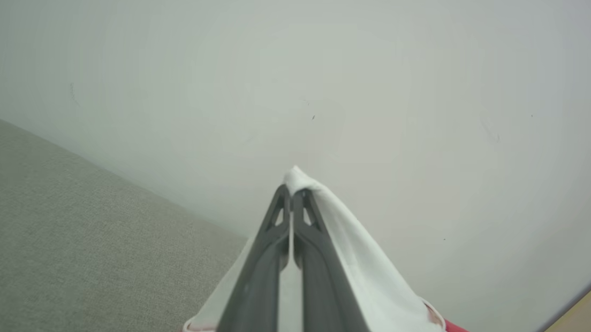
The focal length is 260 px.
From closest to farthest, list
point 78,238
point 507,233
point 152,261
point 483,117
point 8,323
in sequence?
point 8,323, point 78,238, point 152,261, point 483,117, point 507,233

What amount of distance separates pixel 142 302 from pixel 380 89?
1.775 feet

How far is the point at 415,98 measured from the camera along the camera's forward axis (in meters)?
0.583

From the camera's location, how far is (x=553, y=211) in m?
0.822

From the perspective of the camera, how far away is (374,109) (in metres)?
0.572

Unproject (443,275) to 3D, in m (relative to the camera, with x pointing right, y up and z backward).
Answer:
(0.459, -0.340, -0.816)

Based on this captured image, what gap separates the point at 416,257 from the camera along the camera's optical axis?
2.499 ft

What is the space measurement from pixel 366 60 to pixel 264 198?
0.365 m

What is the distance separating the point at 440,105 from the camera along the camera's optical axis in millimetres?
604

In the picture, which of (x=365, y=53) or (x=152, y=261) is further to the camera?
(x=365, y=53)

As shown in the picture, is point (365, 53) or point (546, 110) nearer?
point (365, 53)

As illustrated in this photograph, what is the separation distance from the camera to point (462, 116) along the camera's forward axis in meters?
0.626

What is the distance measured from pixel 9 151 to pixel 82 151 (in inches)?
9.17

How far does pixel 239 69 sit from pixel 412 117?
1.292 ft

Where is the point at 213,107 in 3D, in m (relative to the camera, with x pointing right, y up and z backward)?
(-0.158, 0.113, -0.501)

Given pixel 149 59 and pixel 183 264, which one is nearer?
pixel 183 264

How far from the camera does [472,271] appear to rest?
0.840m

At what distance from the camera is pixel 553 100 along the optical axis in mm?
671

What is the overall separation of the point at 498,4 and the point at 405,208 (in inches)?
19.79

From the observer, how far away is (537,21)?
23.04 inches

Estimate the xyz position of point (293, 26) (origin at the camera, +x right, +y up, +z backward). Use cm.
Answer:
(-0.5, 25.8, -48.1)

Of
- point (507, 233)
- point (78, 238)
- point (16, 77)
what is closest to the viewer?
point (78, 238)

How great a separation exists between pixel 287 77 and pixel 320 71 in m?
0.067
